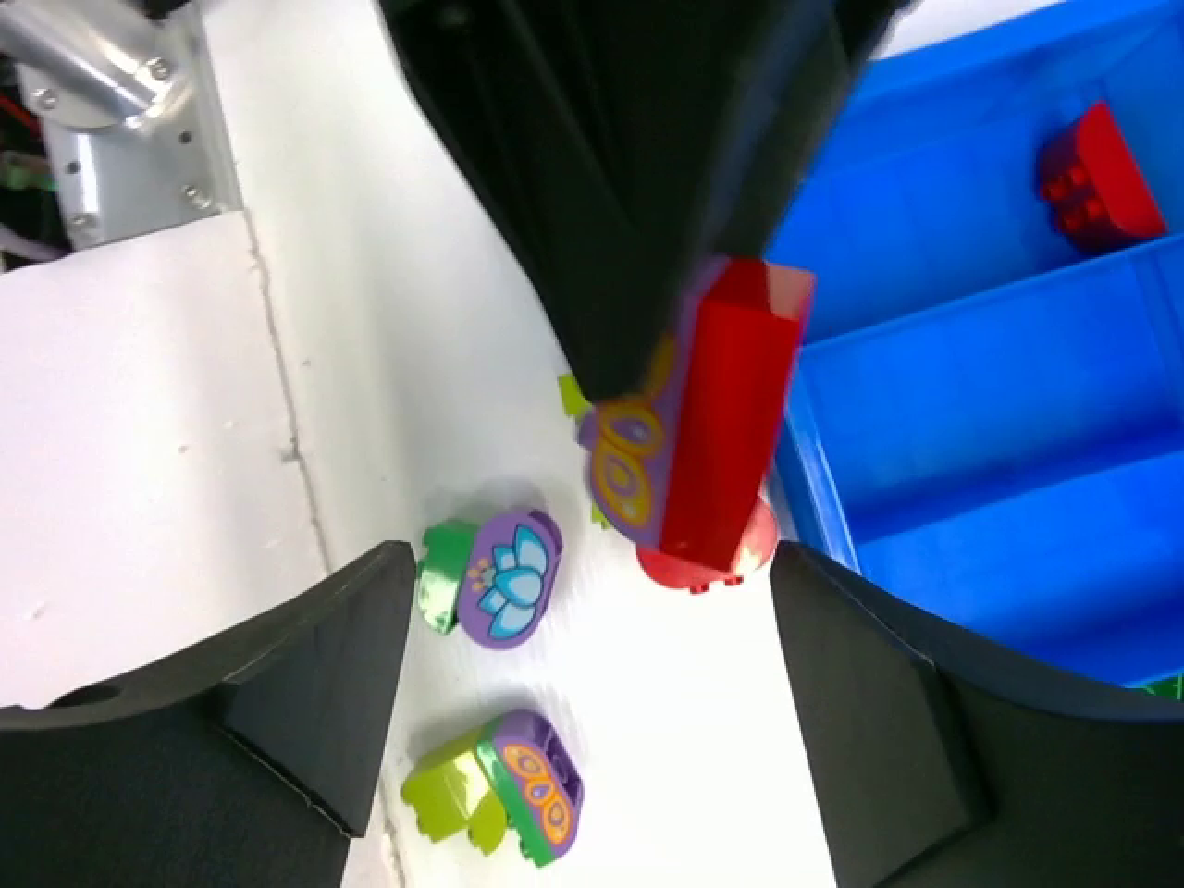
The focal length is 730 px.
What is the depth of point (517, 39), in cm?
11.2
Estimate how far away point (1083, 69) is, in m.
0.300
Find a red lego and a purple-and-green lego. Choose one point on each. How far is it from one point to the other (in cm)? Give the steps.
Red lego: at (1092, 176), depth ≈ 30.5 cm
Purple-and-green lego: at (496, 579), depth ≈ 32.8 cm
Difference across the image ≈ 30.9 cm
Depth difference = 32.8 − 30.5 = 2.3 cm
Total distance = √(difference across the image² + depth difference²) = √(30.9² + 2.3²) = 31.0 cm
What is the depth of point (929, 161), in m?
0.339
